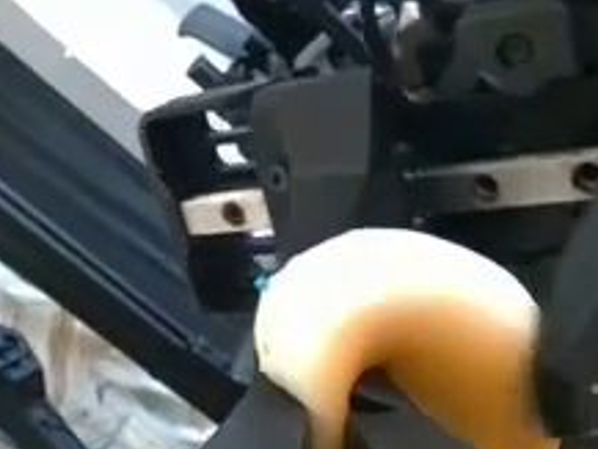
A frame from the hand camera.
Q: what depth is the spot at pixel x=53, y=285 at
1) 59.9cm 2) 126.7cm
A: 1
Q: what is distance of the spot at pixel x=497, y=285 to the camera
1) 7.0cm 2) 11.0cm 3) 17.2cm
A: 2
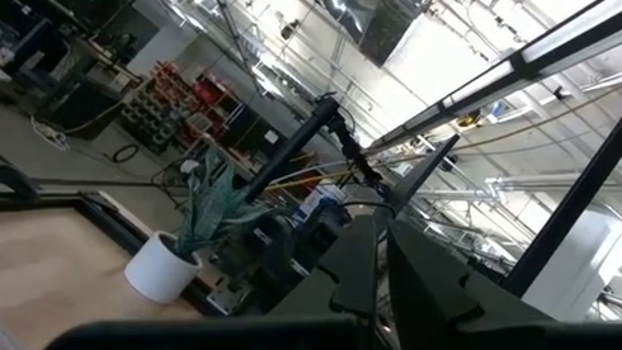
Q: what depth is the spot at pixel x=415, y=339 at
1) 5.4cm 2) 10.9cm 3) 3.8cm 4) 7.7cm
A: 4
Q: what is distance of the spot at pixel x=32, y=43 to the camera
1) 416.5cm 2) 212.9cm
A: 1
